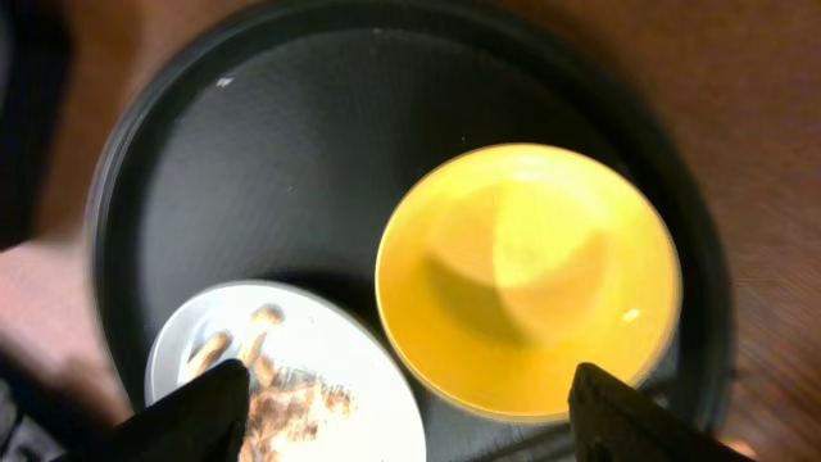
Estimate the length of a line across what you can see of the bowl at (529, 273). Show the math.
Real span ~ 12.2 cm
Opposite edges: (393, 344), (659, 218)
Apparent span = sqrt((659 - 393)**2 + (344 - 218)**2) = 294 px
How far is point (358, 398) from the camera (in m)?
0.25
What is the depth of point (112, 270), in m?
0.28
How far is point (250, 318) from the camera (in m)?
0.26
